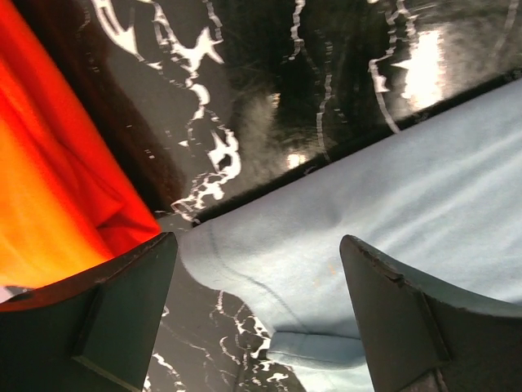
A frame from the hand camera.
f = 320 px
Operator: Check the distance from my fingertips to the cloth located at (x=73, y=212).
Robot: approx. 87 mm
